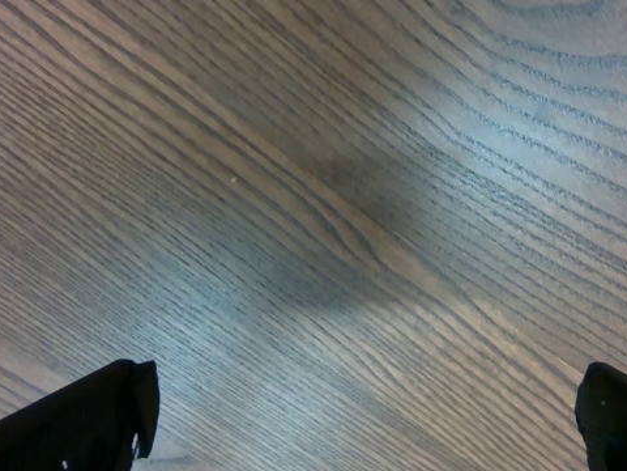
**From the camera, how far is the spot at pixel (456, 30)? Report lengths in cm.**
Looking through the camera, the spot at pixel (456, 30) is about 16.1 cm away.

**Quick check: how far is the spot at pixel (610, 236) from the spot at pixel (456, 30)? Report lengths in cm.**
Measured in 3D, the distance from the spot at pixel (610, 236) to the spot at pixel (456, 30) is 11.1 cm.

**Is the camera more than 30 cm away from the spot at pixel (109, 306)?**
no

**quick check: the spot at pixel (297, 415) or the spot at pixel (549, 232) closer to cam?**
Measured from the camera, the closer of the spot at pixel (297, 415) and the spot at pixel (549, 232) is the spot at pixel (549, 232).

**Length of the straight line joining the spot at pixel (549, 232) and the spot at pixel (109, 306)? Report lengths in cm.**
The vector from the spot at pixel (549, 232) to the spot at pixel (109, 306) has a length of 20.8 cm.

**i need the depth for the spot at pixel (369, 128)
Report lengths in cm.**
Looking through the camera, the spot at pixel (369, 128) is about 17.6 cm away.

